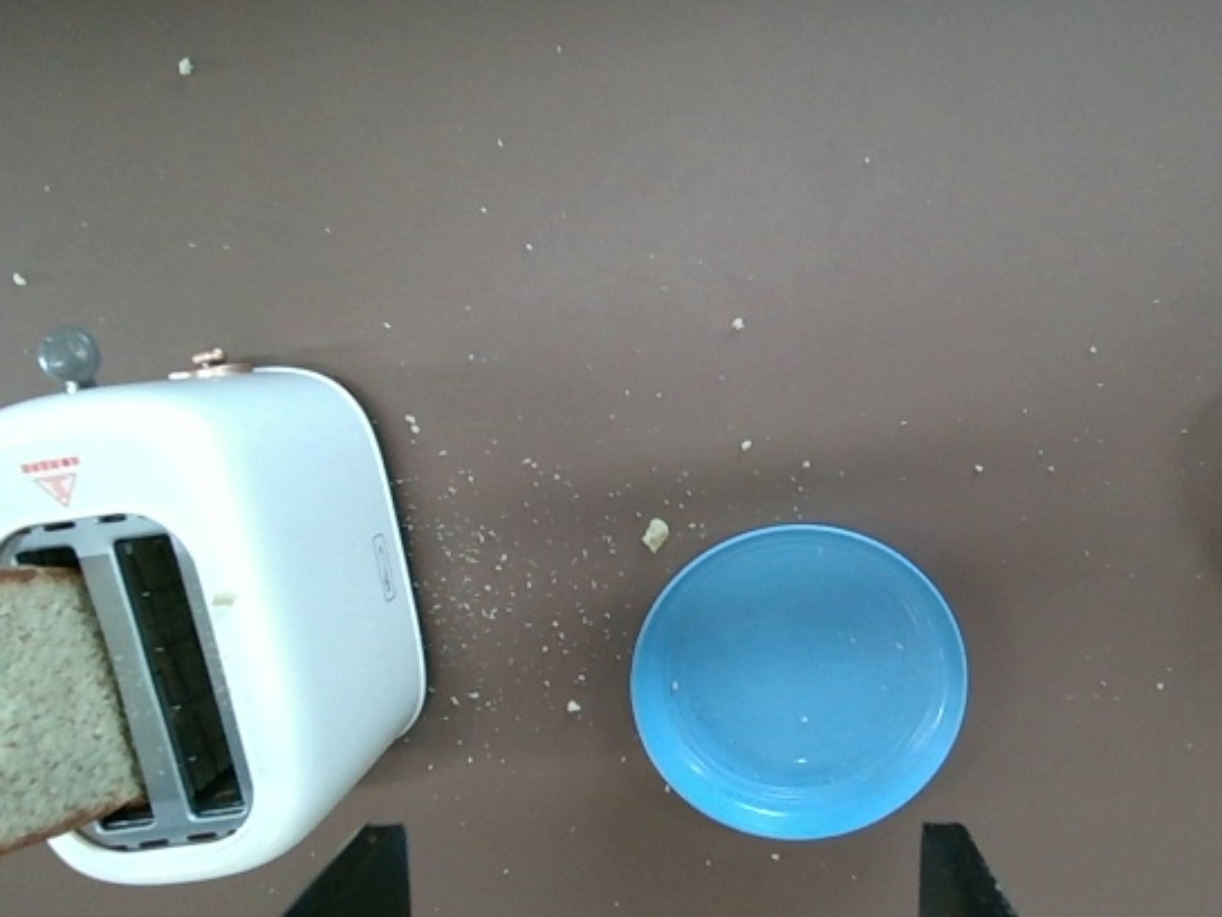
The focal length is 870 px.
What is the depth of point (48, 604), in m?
0.35
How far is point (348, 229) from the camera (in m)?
0.49
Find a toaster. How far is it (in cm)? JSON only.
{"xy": [214, 494], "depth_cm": 35.6}
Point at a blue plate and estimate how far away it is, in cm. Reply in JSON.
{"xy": [801, 671], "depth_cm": 53.0}
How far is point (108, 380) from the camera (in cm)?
50.3
